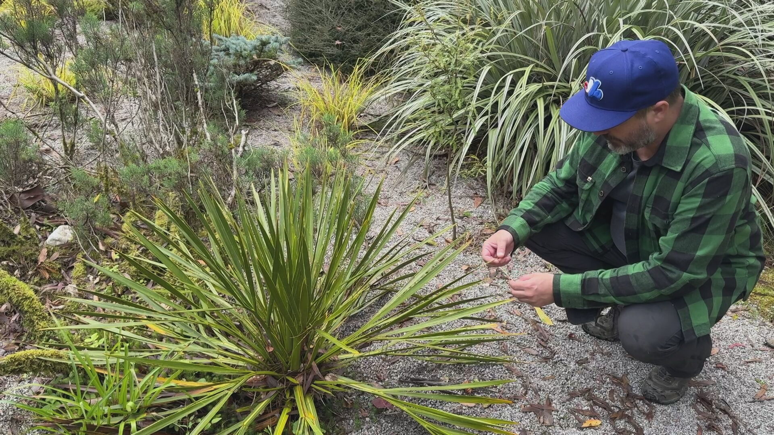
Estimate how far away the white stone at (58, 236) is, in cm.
261.5
